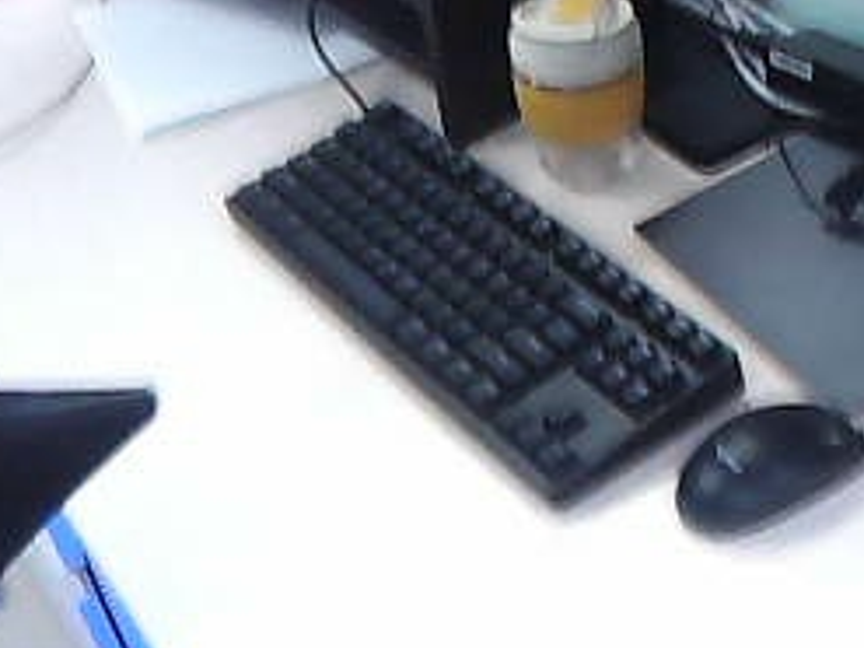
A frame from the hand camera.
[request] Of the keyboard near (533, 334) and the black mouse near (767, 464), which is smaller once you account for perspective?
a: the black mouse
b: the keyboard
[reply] a
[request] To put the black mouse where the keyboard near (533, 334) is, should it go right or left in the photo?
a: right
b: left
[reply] b
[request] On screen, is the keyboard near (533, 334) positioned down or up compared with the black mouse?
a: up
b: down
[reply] a
